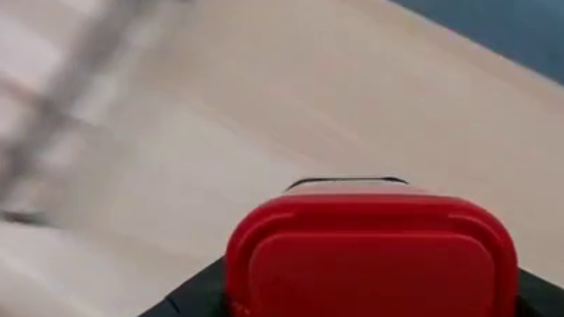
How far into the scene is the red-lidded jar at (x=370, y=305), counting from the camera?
7.0 cm
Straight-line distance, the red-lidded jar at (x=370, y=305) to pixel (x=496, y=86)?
19.9 cm
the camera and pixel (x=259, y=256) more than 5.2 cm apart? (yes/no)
Yes
